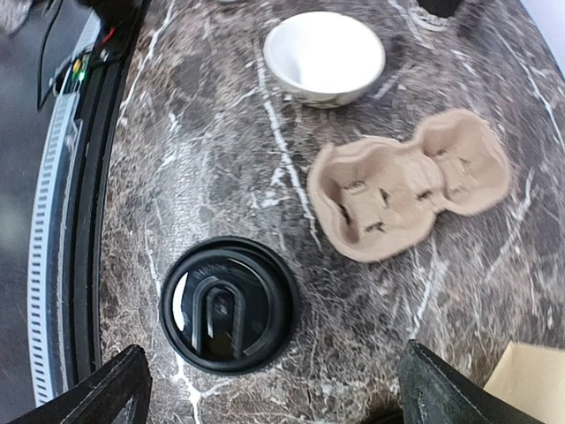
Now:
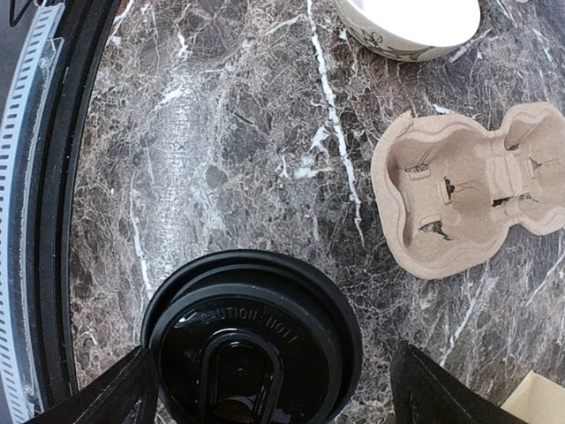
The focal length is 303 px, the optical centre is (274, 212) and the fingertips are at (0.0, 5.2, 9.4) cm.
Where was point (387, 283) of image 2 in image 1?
[345, 276]
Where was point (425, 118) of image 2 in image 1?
[346, 145]
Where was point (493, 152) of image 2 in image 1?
[409, 158]
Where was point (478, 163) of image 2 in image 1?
[399, 170]
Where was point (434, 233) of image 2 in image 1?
[376, 231]
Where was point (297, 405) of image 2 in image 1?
[256, 326]
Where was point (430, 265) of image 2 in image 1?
[367, 251]
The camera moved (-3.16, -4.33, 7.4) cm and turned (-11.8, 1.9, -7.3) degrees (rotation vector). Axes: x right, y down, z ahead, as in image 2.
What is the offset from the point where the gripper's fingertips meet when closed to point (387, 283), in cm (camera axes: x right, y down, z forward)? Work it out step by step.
Same point in image 1: (345, 276)
Lens distortion: small
With the camera's turn undone = (345, 276) rotated by (11.8, -1.9, 7.3) degrees = (328, 220)
Disparity in y = 220 - 283 = -63 px
Pixels from centre = 220 - 212 = 8 px
Depth = (focal length * move down - pixels from centre * move ahead) / disparity = (303 * (-4.33) - 8 * 7.4) / (-63) = (-1311.99 - 59.2) / (-63) = -1371.19 / (-63) = 21.8 cm
Right of the camera: about 8.7 cm
Down from the camera: about 5.4 cm
From the fingertips = (right, down, depth) - fingertips = (8.7, 5.4, 21.8) - (0.0, 5.2, 9.4) = (8.7, 0.2, 12.4) cm
Would the fingertips close on that exact spot? no
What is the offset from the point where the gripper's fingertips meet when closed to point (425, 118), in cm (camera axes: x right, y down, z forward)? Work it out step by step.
Same point in image 1: (346, 145)
Lens distortion: too large to triangulate
Depth: about 17.4 cm
Right of the camera: about 9.9 cm
Down from the camera: about -6.1 cm
From the fingertips = (right, down, depth) - fingertips = (9.9, -6.1, 17.4) - (0.0, 5.2, 9.4) = (9.9, -11.3, 8.0) cm
Would the fingertips close on that exact spot? no
